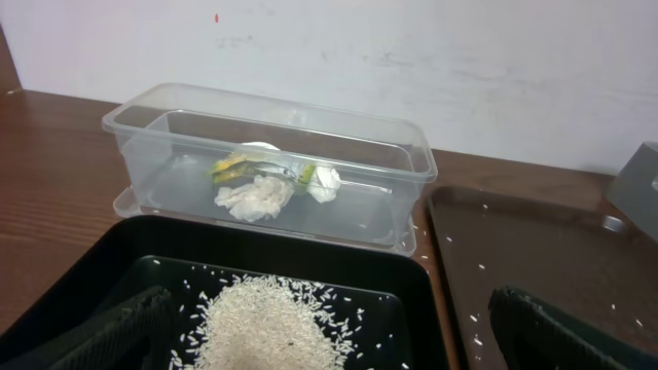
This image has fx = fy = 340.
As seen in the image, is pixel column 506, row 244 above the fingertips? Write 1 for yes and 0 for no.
1.

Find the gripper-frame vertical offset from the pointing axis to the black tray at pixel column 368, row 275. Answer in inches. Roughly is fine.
You'd move 5in down.

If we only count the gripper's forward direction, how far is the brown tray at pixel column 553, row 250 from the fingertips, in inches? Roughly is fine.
Estimated 10in.

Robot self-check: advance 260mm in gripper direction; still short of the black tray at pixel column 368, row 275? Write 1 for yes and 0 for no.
0

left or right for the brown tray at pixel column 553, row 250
Right, as far as I can tell.

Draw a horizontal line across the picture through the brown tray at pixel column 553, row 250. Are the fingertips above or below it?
The fingertips appear below the brown tray at pixel column 553, row 250 in the picture.

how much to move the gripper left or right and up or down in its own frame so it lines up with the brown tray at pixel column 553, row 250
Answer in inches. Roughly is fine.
Move 11in right and 7in down.

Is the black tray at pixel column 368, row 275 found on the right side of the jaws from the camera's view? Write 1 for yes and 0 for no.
1

